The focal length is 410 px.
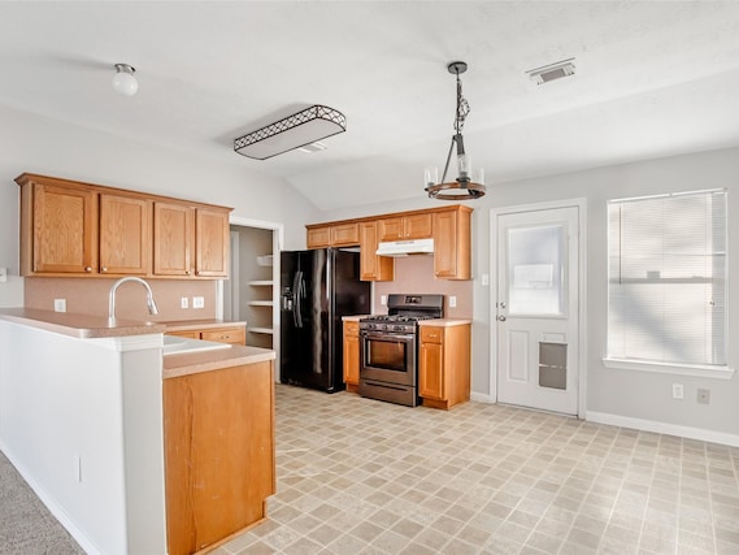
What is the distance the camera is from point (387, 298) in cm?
557

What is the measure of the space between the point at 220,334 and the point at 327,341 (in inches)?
54.2

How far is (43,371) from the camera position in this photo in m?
2.48

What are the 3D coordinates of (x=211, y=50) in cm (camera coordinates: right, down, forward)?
(-100, -143, 261)

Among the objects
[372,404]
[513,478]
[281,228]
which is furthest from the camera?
[281,228]

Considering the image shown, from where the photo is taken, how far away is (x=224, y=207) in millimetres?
4686

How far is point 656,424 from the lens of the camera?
369cm

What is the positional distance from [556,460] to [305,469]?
1.85 m

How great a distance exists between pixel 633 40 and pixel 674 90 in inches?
34.2

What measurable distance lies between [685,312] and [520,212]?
1.75 m

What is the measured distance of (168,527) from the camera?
187 cm

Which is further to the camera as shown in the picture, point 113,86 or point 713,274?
point 713,274

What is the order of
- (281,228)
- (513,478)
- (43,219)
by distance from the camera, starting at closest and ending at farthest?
(513,478) < (43,219) < (281,228)

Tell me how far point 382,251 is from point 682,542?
375 cm

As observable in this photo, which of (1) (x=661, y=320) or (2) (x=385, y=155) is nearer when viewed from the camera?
(1) (x=661, y=320)

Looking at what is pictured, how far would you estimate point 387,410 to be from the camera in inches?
175

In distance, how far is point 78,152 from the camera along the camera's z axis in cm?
385

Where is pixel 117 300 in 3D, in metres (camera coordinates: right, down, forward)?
(-2.43, 0.23, 4.00)

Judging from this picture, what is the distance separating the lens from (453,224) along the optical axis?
4.66m

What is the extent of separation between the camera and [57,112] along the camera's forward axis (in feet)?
11.7

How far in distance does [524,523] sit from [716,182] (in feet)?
10.5

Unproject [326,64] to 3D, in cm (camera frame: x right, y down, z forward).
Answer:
(-29, -142, 276)

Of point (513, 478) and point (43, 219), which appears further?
point (43, 219)
